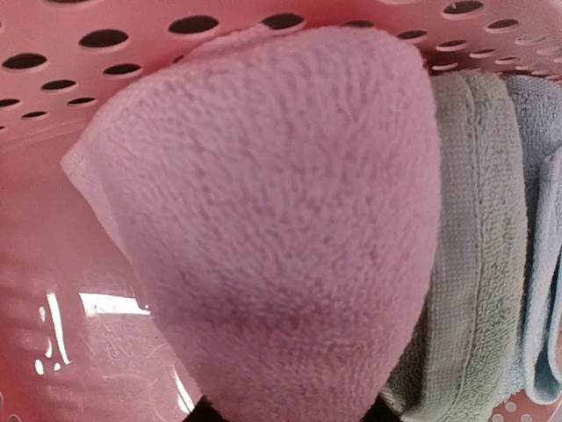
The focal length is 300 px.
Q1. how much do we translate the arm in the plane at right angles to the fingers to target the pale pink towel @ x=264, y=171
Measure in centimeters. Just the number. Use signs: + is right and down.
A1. (-0.5, -7.3)

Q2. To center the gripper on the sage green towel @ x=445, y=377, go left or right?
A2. right

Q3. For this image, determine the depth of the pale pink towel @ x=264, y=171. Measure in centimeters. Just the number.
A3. 4.8

